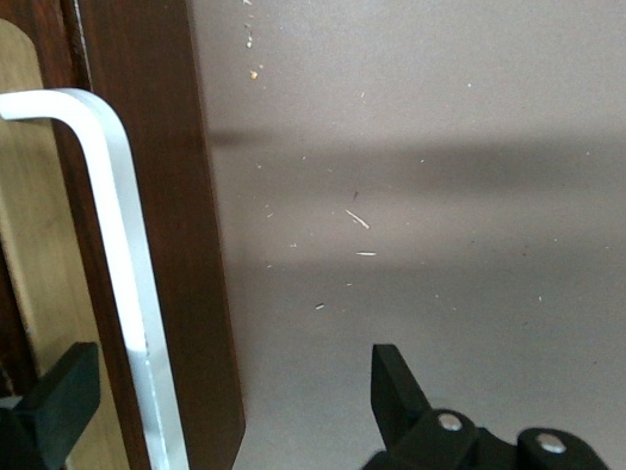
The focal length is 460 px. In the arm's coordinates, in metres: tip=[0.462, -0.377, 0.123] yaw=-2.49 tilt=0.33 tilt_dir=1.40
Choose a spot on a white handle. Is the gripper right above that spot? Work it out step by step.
White handle: at (97, 124)
Going straight down, the gripper lands at: (298, 224)
Gap right in the image ≈ -0.030 m
Gap up in the image ≈ 0.088 m
Image right, in the arm's axes = (cos(yaw), sin(yaw)) = (cos(-2.49), sin(-2.49)) = (-0.795, -0.606)
Image up, in the arm's axes = (-sin(yaw), cos(yaw)) = (0.606, -0.795)
Move = gap right × image right + gap up × image up = -0.030 × (-0.795, -0.606) + 0.088 × (0.606, -0.795) = (0.077, -0.052) m
Goal = tip + move = (0.462, -0.377) + (0.077, -0.052) = (0.539, -0.429) m
Distance to move = √(0.077² + (-0.052)²) = 0.093 m
Lined up (within 0.02 m)? 0.093 ≥ 0.02, so no
